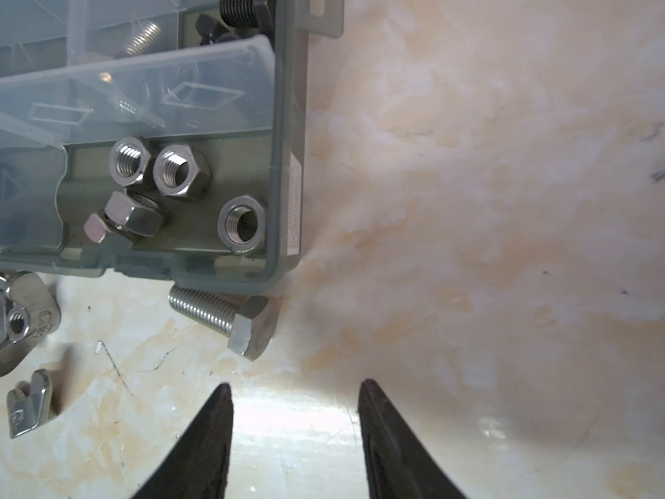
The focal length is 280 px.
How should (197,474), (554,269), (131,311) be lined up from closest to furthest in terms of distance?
1. (197,474)
2. (554,269)
3. (131,311)

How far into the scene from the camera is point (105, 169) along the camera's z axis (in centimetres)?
14.5

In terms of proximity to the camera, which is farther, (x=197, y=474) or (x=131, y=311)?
(x=131, y=311)

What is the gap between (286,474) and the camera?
131 mm

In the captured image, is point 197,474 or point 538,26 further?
point 538,26

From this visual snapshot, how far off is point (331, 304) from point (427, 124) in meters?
0.09

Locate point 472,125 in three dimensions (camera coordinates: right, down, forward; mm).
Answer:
(58, -49, 126)

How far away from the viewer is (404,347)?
4.97 inches

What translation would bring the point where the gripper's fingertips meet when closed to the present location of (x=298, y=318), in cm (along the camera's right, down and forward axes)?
(-0.5, -1.8, 3.6)

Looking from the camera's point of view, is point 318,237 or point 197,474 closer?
point 197,474

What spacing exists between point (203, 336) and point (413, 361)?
10.1 centimetres

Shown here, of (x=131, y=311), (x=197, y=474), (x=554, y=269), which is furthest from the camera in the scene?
(x=131, y=311)

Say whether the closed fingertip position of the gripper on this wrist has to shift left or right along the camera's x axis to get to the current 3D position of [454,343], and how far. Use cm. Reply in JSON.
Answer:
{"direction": "right", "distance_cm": 6.1}

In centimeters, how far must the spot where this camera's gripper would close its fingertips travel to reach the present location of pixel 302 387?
3.7

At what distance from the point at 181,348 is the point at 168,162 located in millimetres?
89

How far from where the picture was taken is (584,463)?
118 millimetres

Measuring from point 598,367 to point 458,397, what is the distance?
50 mm

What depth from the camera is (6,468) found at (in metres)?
0.15

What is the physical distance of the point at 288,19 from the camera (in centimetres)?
8.6

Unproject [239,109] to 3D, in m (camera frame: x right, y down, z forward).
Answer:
(-0.039, -0.055, 0.112)

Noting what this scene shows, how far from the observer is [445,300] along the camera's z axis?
125 mm

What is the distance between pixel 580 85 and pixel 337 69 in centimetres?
9.7

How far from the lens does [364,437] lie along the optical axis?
9.6 cm

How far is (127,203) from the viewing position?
4.58 inches

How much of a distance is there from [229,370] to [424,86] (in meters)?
0.15

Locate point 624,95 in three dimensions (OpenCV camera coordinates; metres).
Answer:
(0.110, -0.055, 0.120)

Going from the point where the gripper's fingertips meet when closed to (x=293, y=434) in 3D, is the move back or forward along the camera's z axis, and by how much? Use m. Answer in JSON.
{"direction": "forward", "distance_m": 0.035}
